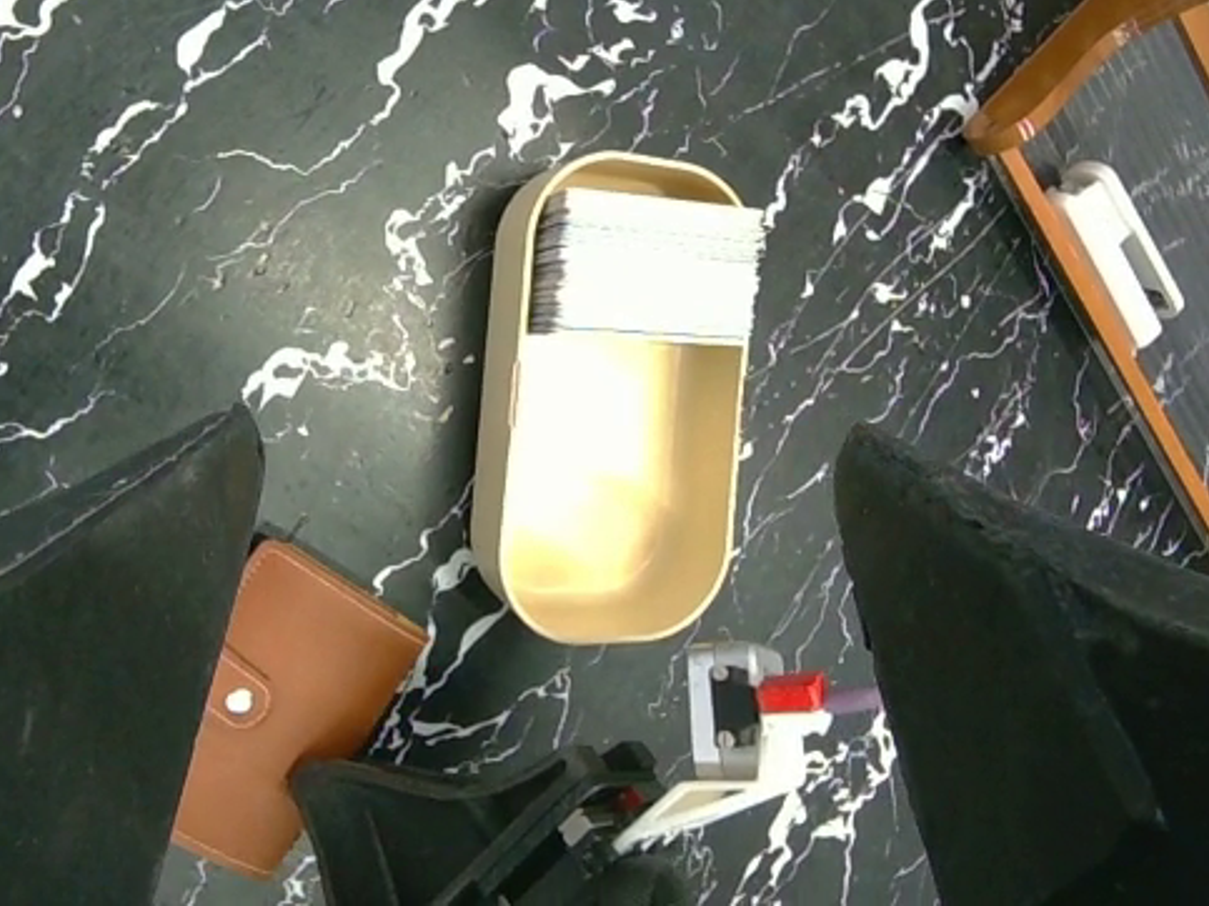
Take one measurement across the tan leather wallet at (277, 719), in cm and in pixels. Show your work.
True span ≈ 10.7 cm
Endpoints: (209, 857), (347, 581)
Span in pixels = √((347 - 209)² + (857 - 581)²) = 309 px
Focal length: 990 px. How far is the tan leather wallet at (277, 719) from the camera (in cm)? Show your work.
Distance from the camera = focal length × true span / span in pixels = 990 × 10.7 / 309 = 34.3 cm
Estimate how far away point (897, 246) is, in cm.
48.9
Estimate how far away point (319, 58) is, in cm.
37.1
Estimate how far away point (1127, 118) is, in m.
0.56
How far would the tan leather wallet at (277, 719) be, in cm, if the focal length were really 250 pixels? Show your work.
Distance from the camera = focal length × true span / span in pixels = 250 × 10.7 / 309 = 8.7 cm
